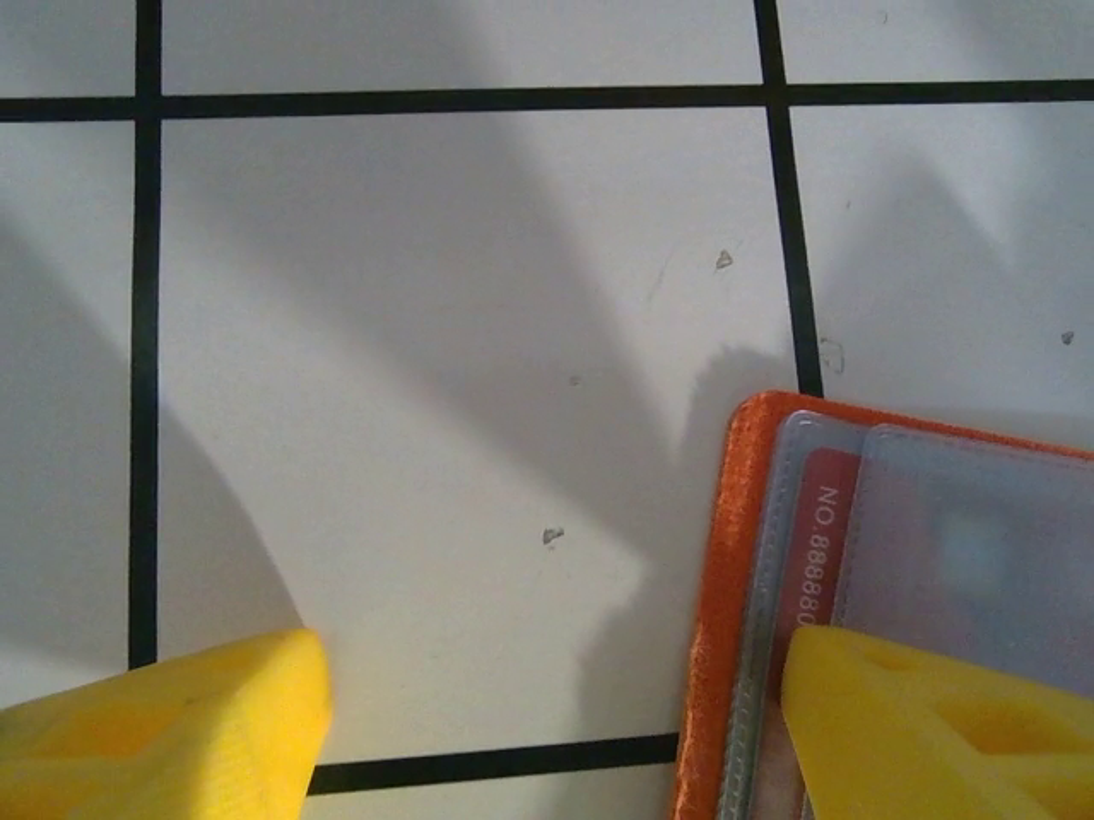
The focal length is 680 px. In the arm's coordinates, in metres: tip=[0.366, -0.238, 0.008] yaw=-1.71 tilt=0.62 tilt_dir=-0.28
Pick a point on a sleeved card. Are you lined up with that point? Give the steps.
Sleeved card: pixel (817, 530)
Going straight down, the gripper lands at: (551, 655)
Gap right in the picture: about 0.039 m
Gap up in the picture: about 0.018 m
Picture right, in the arm's axes = (cos(yaw), sin(yaw)) = (cos(-1.71), sin(-1.71)) = (-0.139, -0.990)
Picture up, in the arm's axes = (-sin(yaw), cos(yaw)) = (0.990, -0.139)
Move = gap right * picture right + gap up * picture up = 0.039 * (-0.139, -0.990) + 0.018 * (0.990, -0.139) = (0.012, -0.041) m
New position = tip + move = (0.366, -0.238) + (0.012, -0.041) = (0.378, -0.279) m
Length of the move = sqrt(0.012^2 + (-0.041)^2) = 0.043 m
Lined up (within 0.02 m)? 0.043 >= 0.02, so no
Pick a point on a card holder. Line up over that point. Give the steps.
Card holder: pixel (715, 615)
Going straight down, the gripper lands at: (551, 655)
Gap right in the picture: about 0.023 m
Gap up in the picture: about 0.005 m
Picture right, in the arm's axes = (cos(yaw), sin(yaw)) = (cos(-1.71), sin(-1.71)) = (-0.139, -0.990)
Picture up, in the arm's axes = (-sin(yaw), cos(yaw)) = (0.990, -0.139)
Move = gap right * picture right + gap up * picture up = 0.023 * (-0.139, -0.990) + 0.005 * (0.990, -0.139) = (0.002, -0.023) m
New position = tip + move = (0.366, -0.238) + (0.002, -0.023) = (0.368, -0.261) m
Length of the move = sqrt(0.002^2 + (-0.023)^2) = 0.023 m
Lined up before the move (within 0.02 m)? 0.023 >= 0.02, so no
